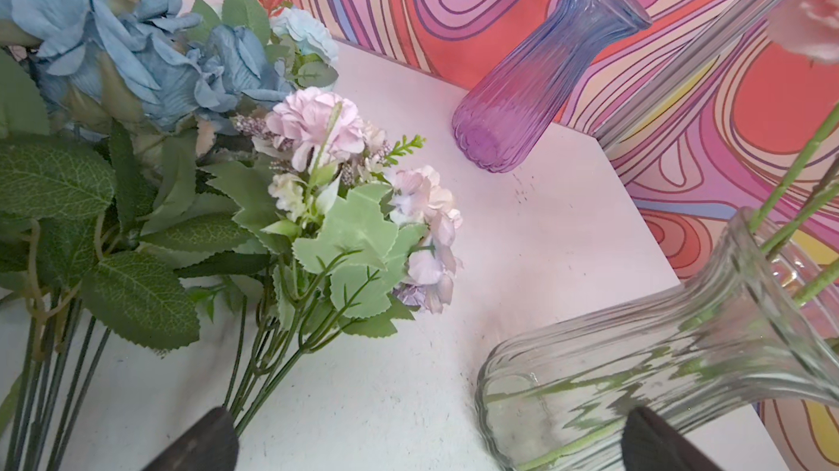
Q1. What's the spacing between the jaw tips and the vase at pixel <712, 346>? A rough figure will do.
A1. About 17 cm from the vase at pixel <712, 346>.

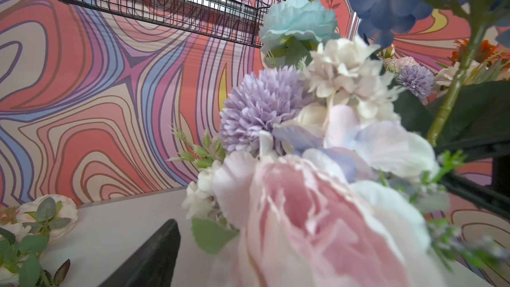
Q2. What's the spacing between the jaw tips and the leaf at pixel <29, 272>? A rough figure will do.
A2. About 38 cm from the leaf at pixel <29, 272>.

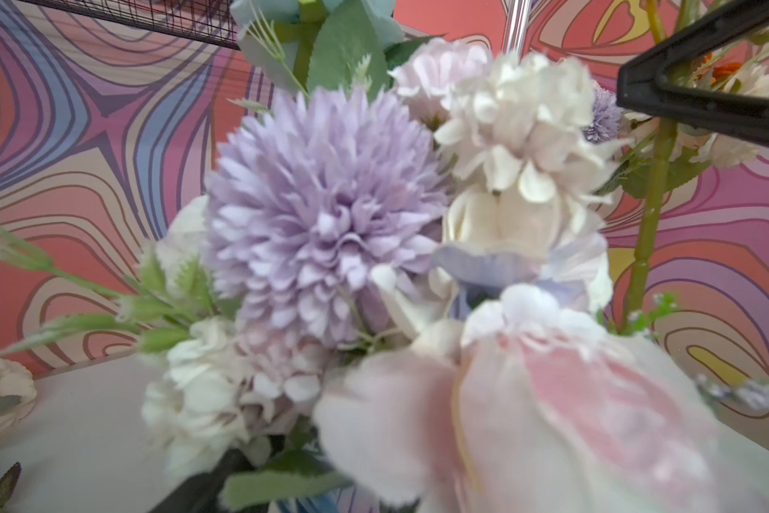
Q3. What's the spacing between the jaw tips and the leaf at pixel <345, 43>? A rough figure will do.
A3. About 13 cm from the leaf at pixel <345, 43>.

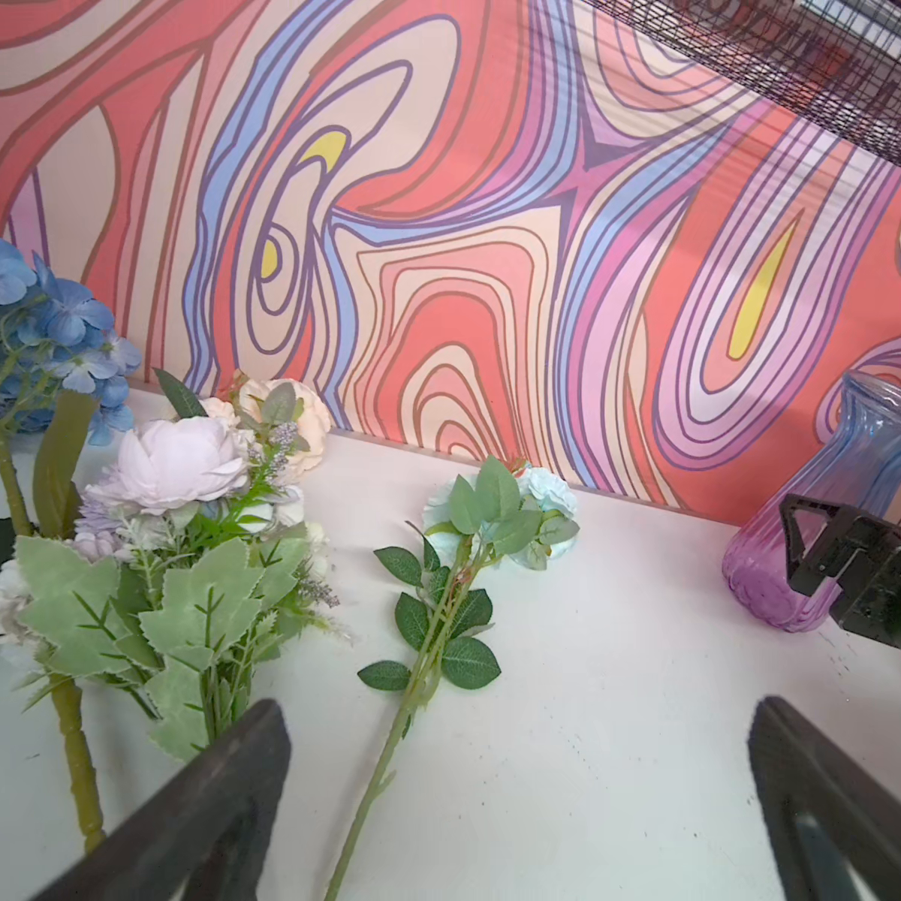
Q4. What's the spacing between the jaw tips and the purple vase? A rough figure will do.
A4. About 43 cm from the purple vase.

